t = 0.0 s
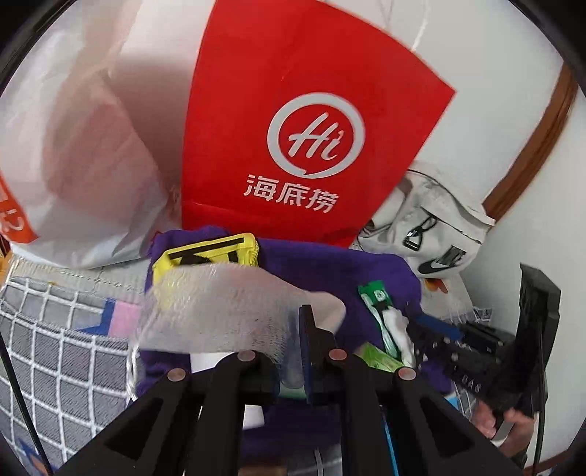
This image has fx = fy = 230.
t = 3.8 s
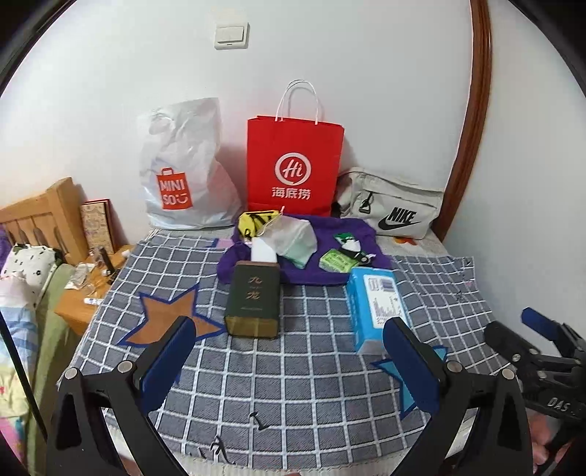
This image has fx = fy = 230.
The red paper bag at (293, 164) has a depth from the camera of 51.1 cm.
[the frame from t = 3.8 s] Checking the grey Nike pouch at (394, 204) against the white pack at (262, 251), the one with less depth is the white pack.
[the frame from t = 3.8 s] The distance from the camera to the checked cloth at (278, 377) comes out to 29.5 cm.
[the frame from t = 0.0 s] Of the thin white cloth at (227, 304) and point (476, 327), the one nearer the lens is the thin white cloth at (227, 304).
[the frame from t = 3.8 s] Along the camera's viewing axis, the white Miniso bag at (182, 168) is 41.3 cm out.
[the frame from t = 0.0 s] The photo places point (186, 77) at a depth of 17.7 cm.
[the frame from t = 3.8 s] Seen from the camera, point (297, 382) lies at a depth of 29.2 cm.
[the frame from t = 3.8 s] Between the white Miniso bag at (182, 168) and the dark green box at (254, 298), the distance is 31.2 cm.
